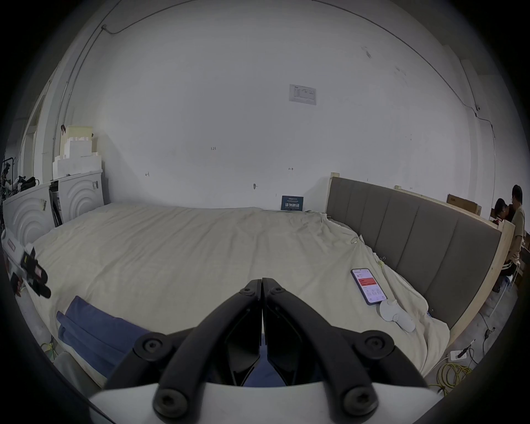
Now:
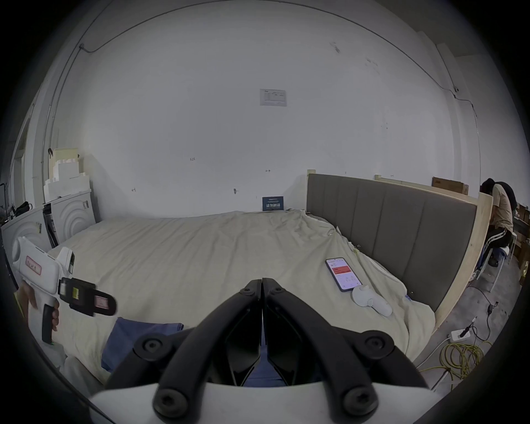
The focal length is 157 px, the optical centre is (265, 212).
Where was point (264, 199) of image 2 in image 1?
[284, 197]
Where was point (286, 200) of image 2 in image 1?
[306, 201]
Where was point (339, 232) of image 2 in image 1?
[363, 241]
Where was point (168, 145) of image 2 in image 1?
[189, 131]
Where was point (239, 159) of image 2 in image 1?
[262, 154]
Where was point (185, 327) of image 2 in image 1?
hidden
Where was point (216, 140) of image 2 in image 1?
[240, 132]
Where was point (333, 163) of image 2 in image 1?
[356, 168]
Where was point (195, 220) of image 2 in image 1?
[211, 212]
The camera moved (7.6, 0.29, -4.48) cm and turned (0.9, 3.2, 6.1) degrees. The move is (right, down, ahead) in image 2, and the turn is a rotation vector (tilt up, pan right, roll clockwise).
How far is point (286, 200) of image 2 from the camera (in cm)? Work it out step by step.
In image 1: (306, 201)
Lens distortion: small
Corrected for the turn = (306, 201) rotated by (-0.9, -3.2, -6.1) degrees = (295, 200)
Disparity in x = 295 − 286 = 9 px, too small to triangulate
Estimated depth ≈ 131.7 cm
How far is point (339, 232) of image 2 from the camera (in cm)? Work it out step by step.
In image 1: (363, 241)
Lens distortion: too large to triangulate
Estimated depth ≈ 71.8 cm
